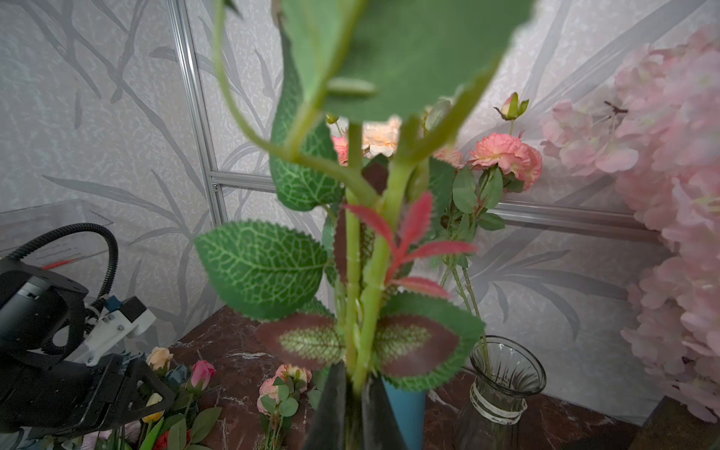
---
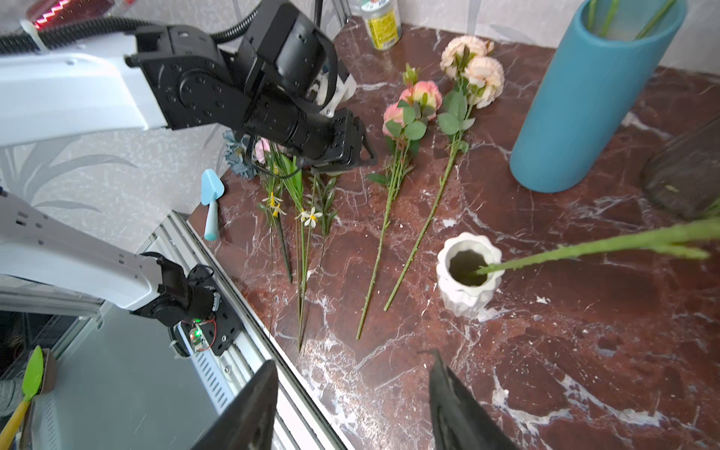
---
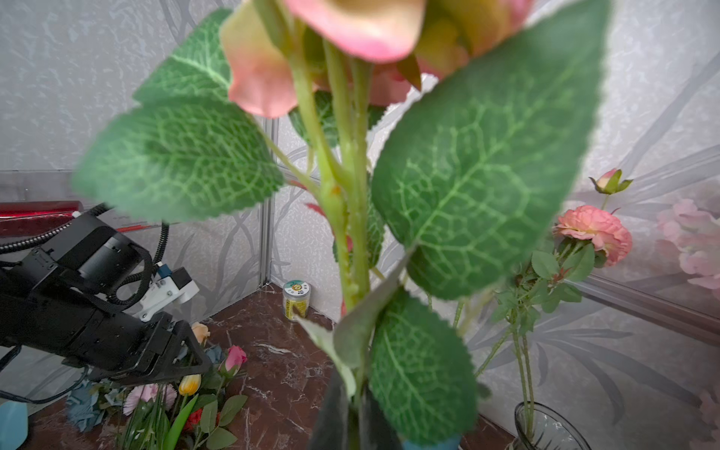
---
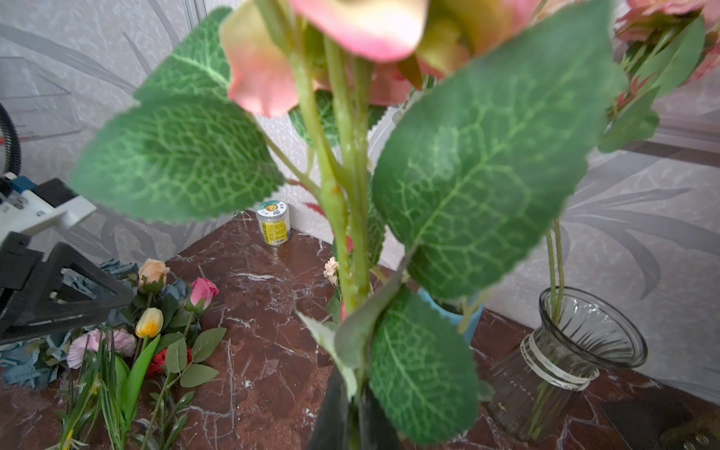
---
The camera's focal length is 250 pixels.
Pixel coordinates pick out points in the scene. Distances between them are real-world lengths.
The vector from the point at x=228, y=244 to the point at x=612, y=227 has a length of 81 cm.
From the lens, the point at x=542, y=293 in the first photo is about 53 cm away.
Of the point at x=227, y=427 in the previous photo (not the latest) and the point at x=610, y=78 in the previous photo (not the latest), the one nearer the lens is the point at x=610, y=78 in the previous photo (not the latest).
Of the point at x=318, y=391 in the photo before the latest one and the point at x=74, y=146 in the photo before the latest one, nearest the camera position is the point at x=74, y=146 in the photo before the latest one.
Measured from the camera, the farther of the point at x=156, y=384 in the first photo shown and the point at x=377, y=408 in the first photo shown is the point at x=156, y=384 in the first photo shown.
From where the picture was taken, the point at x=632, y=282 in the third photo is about 44 cm away.
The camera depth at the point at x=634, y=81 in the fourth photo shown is 22 cm.
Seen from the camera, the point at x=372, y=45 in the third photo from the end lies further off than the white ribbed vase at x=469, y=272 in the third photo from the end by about 40 cm.
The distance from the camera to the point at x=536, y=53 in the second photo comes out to 48 cm.
